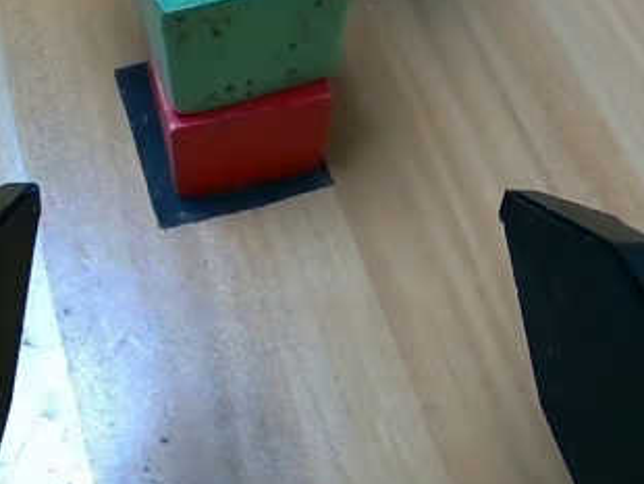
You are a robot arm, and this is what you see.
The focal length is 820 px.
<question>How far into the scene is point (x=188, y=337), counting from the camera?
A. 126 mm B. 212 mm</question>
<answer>B</answer>
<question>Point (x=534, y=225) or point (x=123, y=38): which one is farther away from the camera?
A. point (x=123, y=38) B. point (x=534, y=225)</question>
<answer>A</answer>
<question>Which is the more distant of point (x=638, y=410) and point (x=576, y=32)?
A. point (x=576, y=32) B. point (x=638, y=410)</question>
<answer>A</answer>
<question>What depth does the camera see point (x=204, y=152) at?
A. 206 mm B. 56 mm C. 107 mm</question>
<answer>A</answer>
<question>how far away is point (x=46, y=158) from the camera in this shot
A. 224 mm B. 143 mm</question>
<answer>A</answer>
